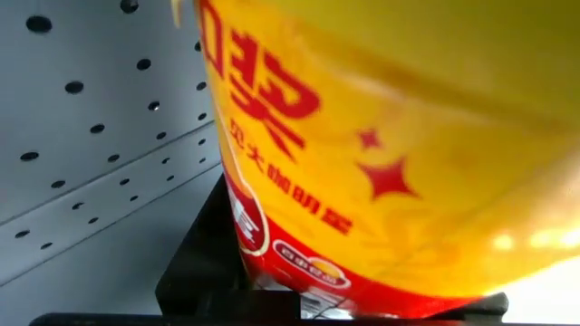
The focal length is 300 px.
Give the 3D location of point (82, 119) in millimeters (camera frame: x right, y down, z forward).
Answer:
(-72, -17, 105)

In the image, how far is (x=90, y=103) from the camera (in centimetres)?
10.2

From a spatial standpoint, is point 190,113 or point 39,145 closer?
point 39,145

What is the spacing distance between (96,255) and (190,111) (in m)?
0.097

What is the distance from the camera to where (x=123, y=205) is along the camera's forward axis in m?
0.165

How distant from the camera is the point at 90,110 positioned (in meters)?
0.104

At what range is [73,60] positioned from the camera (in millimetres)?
87

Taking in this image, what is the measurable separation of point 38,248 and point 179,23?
0.130m

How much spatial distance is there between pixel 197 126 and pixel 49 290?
111 millimetres

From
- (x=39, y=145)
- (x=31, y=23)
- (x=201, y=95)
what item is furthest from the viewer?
(x=201, y=95)

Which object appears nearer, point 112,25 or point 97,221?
point 112,25

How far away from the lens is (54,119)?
98mm

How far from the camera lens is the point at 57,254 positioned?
0.521 ft

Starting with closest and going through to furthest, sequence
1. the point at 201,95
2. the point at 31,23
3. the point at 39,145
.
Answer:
the point at 31,23
the point at 39,145
the point at 201,95

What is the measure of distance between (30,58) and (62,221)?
9.1 centimetres

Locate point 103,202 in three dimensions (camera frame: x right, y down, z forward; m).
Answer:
(-0.092, 0.017, 0.151)

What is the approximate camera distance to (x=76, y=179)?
0.415ft

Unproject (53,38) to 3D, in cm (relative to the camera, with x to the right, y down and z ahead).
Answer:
(-6.2, -3.4, 7.9)

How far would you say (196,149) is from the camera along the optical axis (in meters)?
0.173

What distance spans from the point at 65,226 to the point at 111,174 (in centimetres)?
3.8

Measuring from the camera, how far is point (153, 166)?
6.15 inches

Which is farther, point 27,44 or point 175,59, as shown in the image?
point 175,59
